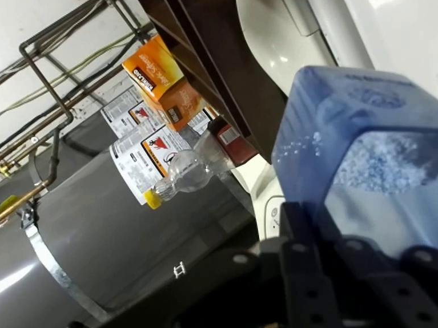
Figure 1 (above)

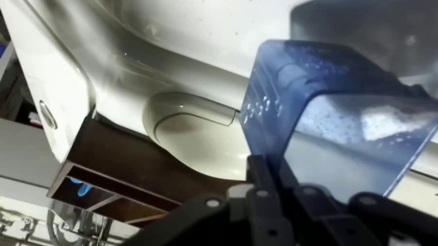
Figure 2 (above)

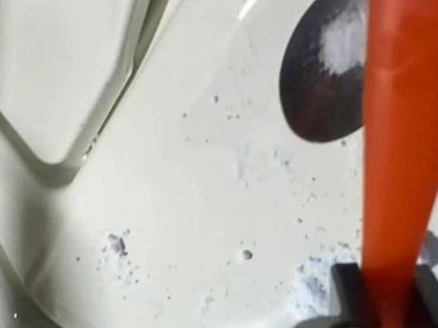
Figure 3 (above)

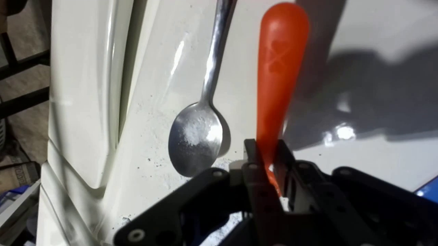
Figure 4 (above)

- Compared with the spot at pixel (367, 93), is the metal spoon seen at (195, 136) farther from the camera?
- Yes
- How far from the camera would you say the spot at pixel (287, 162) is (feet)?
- 0.4 ft
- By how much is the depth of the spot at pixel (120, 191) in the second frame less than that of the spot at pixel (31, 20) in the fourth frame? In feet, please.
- 2.4 ft
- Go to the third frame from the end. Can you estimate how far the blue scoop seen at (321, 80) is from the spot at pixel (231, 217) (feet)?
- 0.2 ft
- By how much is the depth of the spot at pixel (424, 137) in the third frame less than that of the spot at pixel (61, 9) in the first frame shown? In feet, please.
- 6.4 ft
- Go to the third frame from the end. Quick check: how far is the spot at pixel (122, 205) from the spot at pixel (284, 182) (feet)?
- 1.7 ft
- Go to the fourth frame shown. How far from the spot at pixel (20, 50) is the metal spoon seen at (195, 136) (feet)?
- 5.0 ft
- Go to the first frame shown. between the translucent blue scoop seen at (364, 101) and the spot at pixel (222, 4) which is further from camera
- The spot at pixel (222, 4)
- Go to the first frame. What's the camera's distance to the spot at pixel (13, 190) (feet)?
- 5.7 ft
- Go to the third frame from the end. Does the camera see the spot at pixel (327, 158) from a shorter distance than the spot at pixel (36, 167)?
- Yes
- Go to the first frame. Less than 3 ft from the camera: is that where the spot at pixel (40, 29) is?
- No
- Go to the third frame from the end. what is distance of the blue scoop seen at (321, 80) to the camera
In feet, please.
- 0.5 ft
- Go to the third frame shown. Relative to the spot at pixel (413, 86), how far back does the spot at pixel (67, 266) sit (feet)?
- 0.9 ft
